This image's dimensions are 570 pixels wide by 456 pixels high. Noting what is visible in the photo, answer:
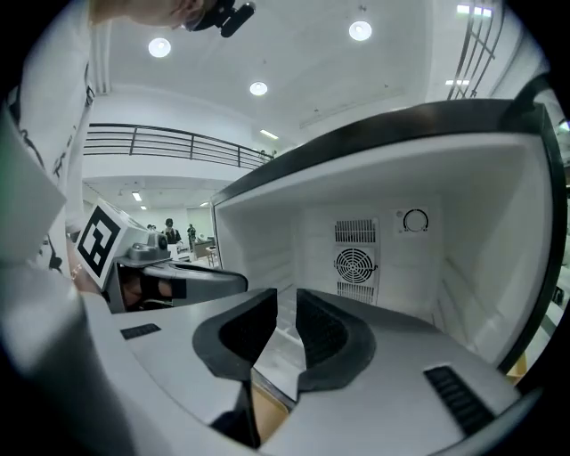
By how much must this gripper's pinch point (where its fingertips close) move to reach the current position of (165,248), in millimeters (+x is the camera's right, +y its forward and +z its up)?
(-150, 32, 21)

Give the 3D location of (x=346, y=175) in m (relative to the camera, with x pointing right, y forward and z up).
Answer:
(0.040, 0.084, 0.033)

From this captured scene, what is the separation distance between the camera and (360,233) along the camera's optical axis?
26.2 centimetres

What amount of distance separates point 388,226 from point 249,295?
0.861ft

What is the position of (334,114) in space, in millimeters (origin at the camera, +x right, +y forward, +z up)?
(2104, 4751, 4794)

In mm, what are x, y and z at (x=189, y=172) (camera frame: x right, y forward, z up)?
(-2489, 2882, 1315)

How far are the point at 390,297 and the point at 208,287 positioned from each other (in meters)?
0.33

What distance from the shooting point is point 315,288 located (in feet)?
1.16

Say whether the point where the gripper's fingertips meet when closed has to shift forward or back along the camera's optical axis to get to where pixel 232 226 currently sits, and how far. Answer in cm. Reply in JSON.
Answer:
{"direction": "forward", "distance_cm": 15.1}

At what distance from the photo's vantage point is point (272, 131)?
4.87 meters

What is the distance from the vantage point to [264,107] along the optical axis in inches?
154.45

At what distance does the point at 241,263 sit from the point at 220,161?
425.4cm

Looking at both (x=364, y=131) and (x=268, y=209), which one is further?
(x=268, y=209)

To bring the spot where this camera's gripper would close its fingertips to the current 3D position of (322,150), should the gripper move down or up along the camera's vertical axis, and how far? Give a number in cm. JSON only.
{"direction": "up", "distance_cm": 10.3}

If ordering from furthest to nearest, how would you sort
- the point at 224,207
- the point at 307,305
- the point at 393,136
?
the point at 224,207, the point at 307,305, the point at 393,136

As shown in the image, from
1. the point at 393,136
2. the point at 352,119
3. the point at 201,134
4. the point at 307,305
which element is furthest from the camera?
the point at 352,119

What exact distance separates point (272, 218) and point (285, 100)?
5.60 m

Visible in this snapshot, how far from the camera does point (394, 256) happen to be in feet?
0.71

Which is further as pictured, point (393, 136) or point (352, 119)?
point (352, 119)

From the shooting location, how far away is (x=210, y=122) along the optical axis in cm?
318.1

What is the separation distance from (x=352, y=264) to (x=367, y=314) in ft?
0.75

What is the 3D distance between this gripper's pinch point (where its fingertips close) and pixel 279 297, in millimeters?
256

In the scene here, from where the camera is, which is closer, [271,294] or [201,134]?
[271,294]

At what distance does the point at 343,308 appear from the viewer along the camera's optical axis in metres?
0.07

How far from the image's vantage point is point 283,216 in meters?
0.36

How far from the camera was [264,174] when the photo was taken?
0.420ft

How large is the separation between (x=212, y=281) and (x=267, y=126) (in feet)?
20.03
